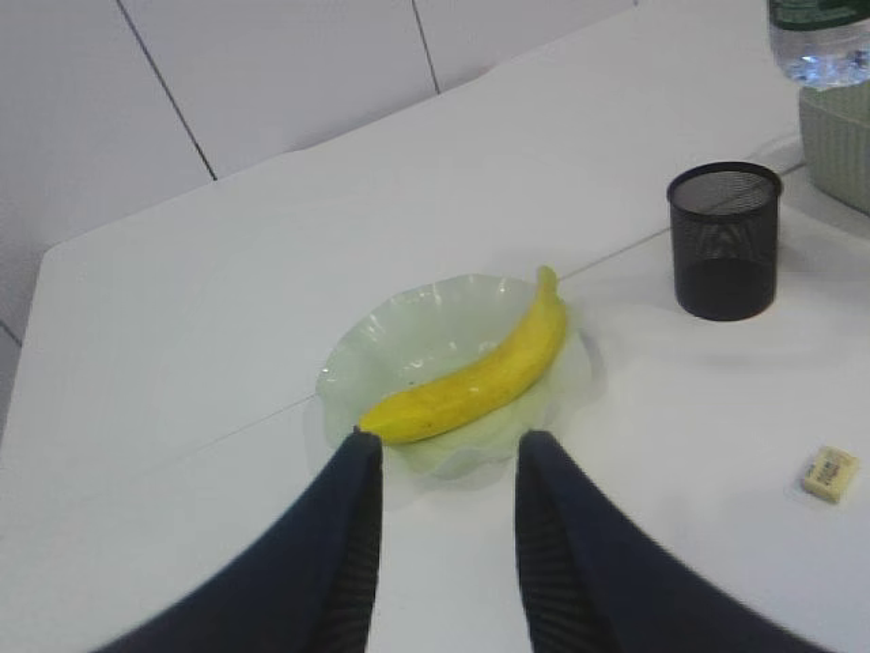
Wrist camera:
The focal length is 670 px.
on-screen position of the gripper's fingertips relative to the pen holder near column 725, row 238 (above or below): below
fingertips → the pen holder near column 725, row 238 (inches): 18
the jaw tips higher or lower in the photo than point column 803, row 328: lower
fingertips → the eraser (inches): 15
